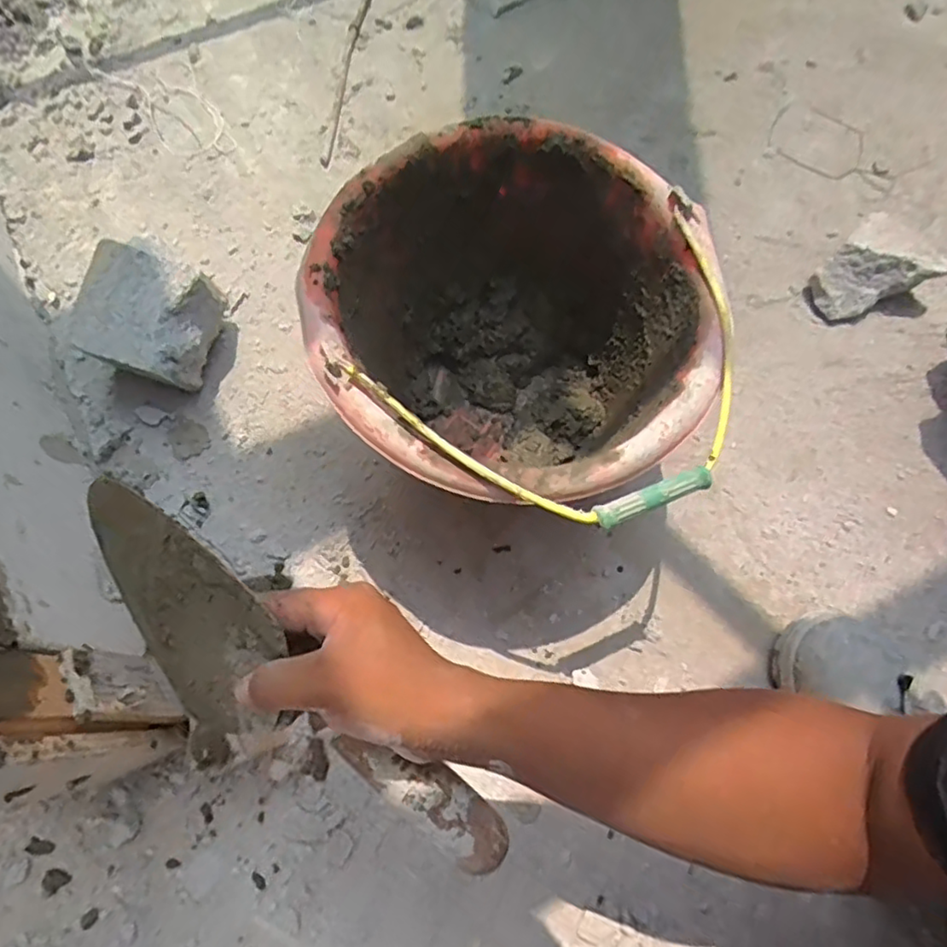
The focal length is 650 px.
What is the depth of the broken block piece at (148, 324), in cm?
58.9
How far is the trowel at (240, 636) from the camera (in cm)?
34.8
